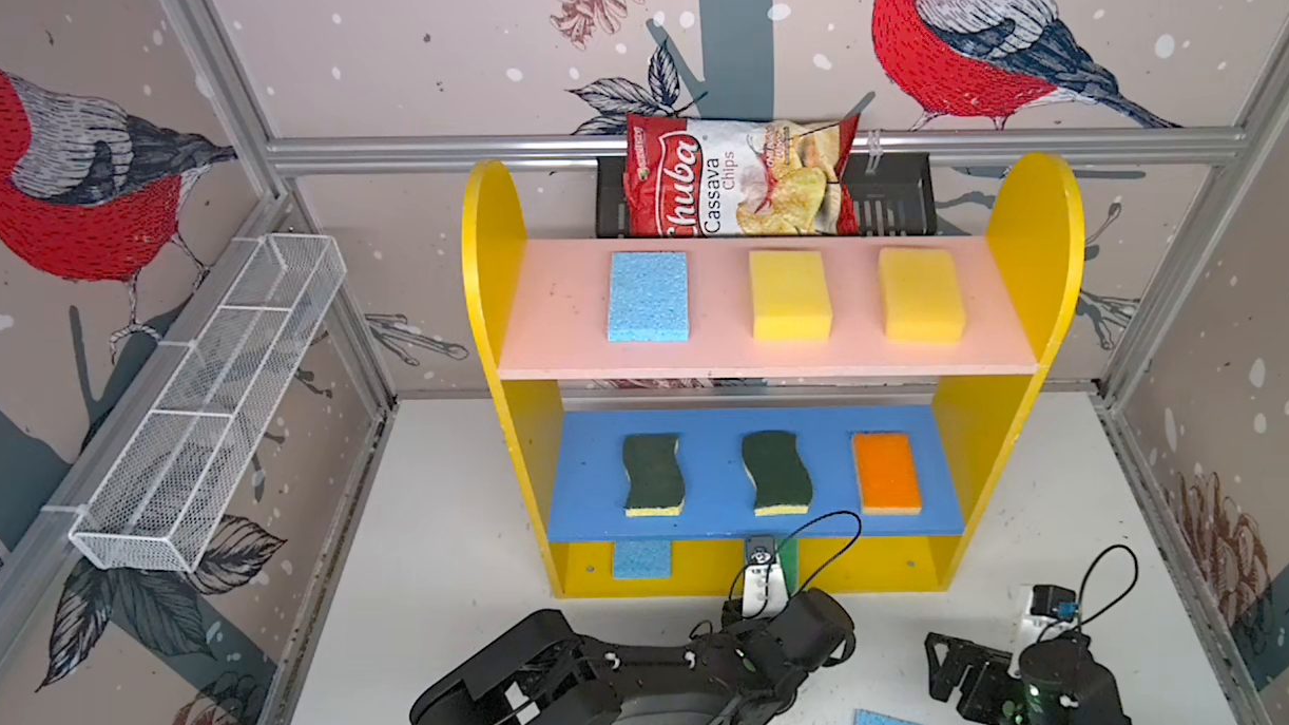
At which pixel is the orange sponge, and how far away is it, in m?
(887, 466), 0.933 m
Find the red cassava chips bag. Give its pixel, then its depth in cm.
(686, 177), 89.0 cm
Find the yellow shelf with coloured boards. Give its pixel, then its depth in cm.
(659, 405), 125.4 cm
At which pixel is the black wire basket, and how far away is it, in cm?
(885, 187), 94.4 cm
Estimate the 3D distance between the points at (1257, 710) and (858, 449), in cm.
59.1
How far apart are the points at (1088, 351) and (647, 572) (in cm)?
77.8
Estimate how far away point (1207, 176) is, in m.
0.993
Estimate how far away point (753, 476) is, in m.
0.925
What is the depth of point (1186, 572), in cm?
107.6
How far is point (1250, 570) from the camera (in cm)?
96.0
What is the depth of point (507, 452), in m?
0.774
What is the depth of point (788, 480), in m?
0.916
